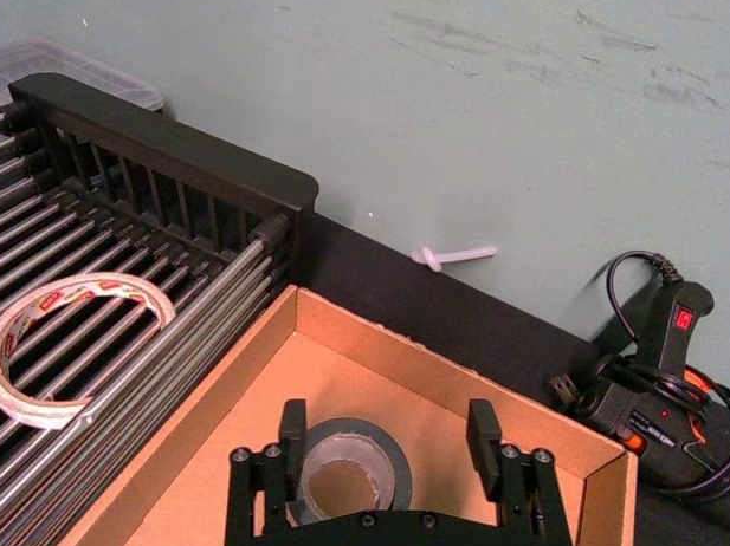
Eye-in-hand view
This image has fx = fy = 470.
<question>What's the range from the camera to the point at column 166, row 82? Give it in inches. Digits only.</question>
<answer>15.6</answer>
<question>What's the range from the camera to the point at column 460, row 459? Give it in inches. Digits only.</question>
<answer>9.9</answer>
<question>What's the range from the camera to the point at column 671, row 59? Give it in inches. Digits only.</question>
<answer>8.5</answer>
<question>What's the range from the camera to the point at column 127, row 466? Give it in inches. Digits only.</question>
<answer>8.0</answer>
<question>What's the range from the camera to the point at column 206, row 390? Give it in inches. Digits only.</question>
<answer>8.7</answer>
